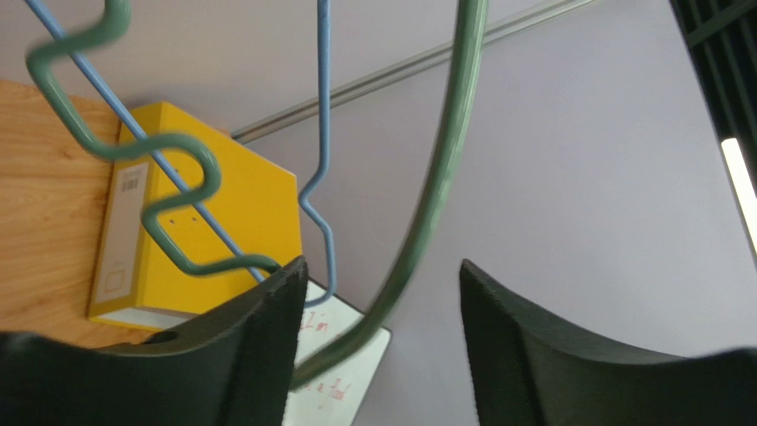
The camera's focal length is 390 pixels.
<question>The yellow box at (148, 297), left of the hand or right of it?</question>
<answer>Left</answer>
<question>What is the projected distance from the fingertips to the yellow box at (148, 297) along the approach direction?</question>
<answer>12.8 centimetres</answer>
